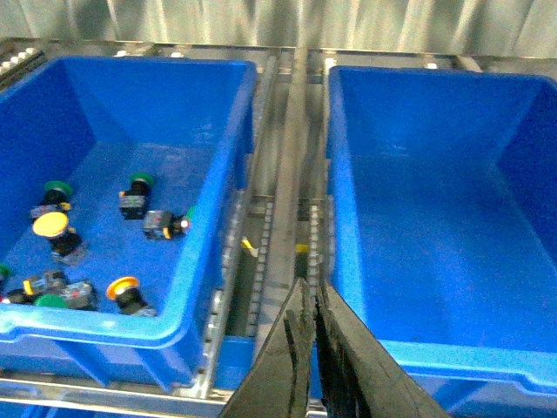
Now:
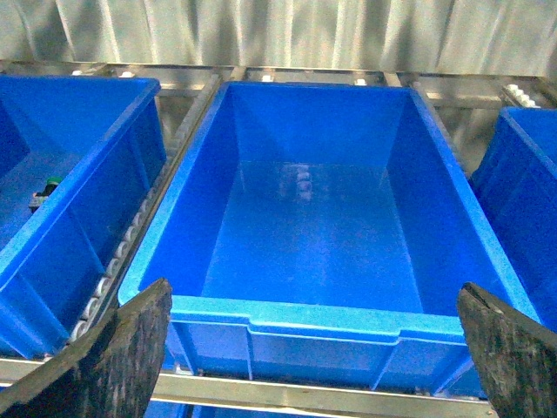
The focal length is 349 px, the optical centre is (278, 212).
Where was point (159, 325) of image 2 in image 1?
on the gripper
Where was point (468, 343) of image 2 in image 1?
on the gripper
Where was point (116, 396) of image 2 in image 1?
on the gripper
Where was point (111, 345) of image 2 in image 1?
on the gripper
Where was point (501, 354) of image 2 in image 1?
on the gripper
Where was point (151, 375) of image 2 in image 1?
on the gripper
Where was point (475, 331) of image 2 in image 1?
on the gripper
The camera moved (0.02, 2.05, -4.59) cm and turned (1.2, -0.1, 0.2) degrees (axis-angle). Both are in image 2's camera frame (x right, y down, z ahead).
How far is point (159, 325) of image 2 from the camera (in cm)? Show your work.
In image 1: it moves with the camera, so can't triangulate
Depth ≈ 9.2 cm
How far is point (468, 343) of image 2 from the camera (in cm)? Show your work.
In image 1: it moves with the camera, so can't triangulate
Depth ≈ 9.5 cm
